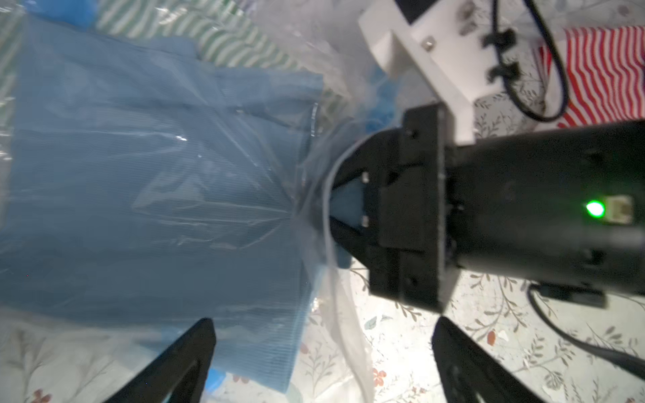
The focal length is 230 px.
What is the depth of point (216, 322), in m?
0.174
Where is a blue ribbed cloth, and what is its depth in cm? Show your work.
Pixel: (184, 254)
Endpoints: (144, 324), (189, 42)
Apparent span = √((189 - 144)² + (324 - 42)²) = 286 px
Actual span ≈ 21.7 cm
Depth = focal length · actual span / apparent span = 230 · 21.7 / 286 = 17.5 cm
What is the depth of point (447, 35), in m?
0.104
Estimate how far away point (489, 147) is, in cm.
8.3
